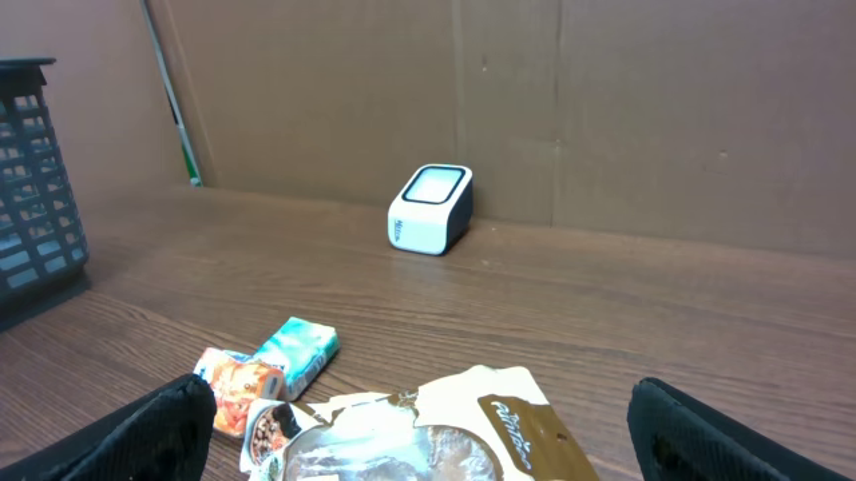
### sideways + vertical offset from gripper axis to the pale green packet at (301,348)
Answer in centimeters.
Left by 10.8 centimeters, then down by 17.1 centimeters.

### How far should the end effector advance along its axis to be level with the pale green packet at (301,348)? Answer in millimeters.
About 230 millimeters.

